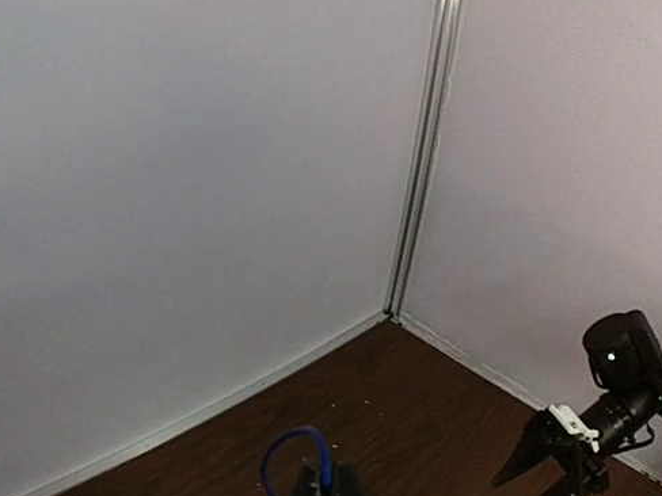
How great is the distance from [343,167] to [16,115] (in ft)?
1.609

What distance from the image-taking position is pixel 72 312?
0.473 meters

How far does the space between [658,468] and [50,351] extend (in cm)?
99.4

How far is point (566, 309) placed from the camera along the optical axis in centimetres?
73.5

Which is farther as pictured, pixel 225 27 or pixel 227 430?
pixel 227 430

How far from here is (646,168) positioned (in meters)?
0.578

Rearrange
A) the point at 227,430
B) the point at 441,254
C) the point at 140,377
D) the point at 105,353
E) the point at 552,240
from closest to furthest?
the point at 105,353
the point at 140,377
the point at 227,430
the point at 552,240
the point at 441,254

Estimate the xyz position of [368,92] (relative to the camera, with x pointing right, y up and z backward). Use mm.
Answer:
(60, 245, -692)

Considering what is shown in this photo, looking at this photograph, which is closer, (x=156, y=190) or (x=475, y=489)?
(x=156, y=190)

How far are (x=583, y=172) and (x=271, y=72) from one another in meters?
0.506

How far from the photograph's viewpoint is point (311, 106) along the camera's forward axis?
2.036ft

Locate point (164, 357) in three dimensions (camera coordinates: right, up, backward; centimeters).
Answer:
(-23.5, -15.5, -60.6)

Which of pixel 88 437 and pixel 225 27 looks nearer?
pixel 225 27

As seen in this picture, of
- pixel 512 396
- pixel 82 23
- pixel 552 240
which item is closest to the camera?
pixel 82 23

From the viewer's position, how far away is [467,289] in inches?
34.66

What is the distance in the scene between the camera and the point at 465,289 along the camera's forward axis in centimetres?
88.4

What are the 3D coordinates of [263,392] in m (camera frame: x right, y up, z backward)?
(-0.114, -0.247, -0.749)

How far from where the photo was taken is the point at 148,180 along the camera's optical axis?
0.486m

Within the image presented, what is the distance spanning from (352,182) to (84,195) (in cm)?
43.8

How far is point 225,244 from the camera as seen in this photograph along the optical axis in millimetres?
608

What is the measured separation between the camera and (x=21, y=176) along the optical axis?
37.5cm

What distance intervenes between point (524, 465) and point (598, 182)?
18.07 inches

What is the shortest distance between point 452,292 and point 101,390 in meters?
0.674
